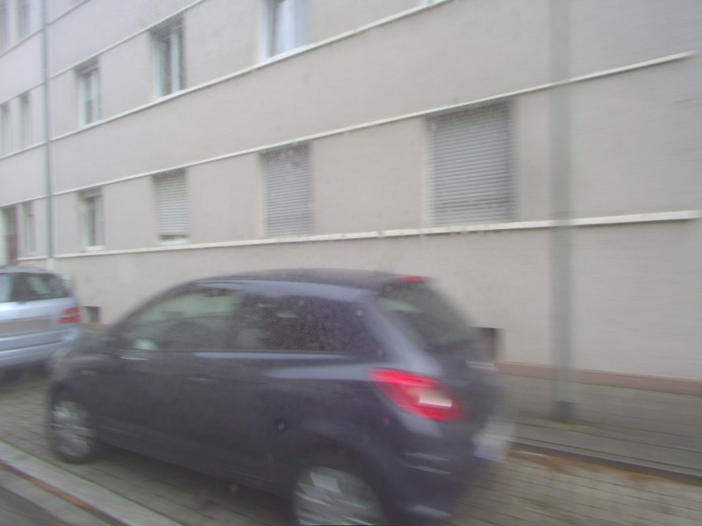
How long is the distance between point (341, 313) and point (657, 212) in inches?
164

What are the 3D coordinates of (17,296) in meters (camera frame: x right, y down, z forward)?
(-4.66, 0.45, 5.95)

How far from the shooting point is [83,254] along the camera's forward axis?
35.1 feet

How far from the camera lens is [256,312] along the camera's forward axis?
8.77ft

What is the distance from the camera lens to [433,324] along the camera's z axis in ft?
9.74

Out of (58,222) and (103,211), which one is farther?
(58,222)

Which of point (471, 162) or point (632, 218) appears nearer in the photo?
point (632, 218)

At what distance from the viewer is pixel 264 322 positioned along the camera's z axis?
282cm

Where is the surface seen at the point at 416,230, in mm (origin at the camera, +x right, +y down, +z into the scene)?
(918, -441, 6085)

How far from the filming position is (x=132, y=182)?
963 centimetres

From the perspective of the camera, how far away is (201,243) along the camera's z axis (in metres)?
8.45

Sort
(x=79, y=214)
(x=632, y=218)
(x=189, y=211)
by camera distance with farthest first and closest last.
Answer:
(x=79, y=214) → (x=189, y=211) → (x=632, y=218)

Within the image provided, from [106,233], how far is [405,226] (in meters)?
7.70

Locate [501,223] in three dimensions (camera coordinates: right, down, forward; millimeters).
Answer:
(1960, -496, 5641)

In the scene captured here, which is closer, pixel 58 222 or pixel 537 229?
pixel 537 229

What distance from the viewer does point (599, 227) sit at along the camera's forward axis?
4.94 meters

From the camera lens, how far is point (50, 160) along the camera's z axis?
37.6 feet

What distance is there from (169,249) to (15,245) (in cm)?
790

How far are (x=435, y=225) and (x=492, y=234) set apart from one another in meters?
0.83

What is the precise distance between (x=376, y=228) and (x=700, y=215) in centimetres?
375

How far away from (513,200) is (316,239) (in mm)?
3019

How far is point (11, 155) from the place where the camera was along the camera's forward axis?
42.1ft

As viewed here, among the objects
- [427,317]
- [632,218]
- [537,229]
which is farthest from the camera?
[537,229]
